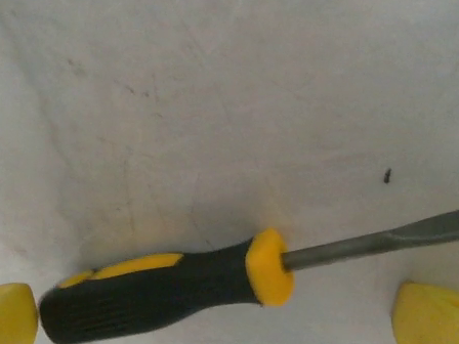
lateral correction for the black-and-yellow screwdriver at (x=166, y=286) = Left.
